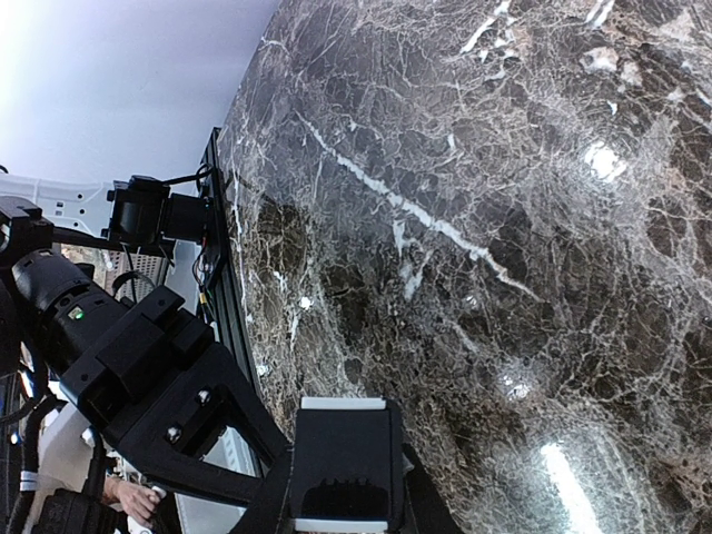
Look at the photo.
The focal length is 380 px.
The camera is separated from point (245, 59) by twenty-one inches.
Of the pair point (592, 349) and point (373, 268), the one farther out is point (373, 268).
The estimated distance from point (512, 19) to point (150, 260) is thirty-four inches.
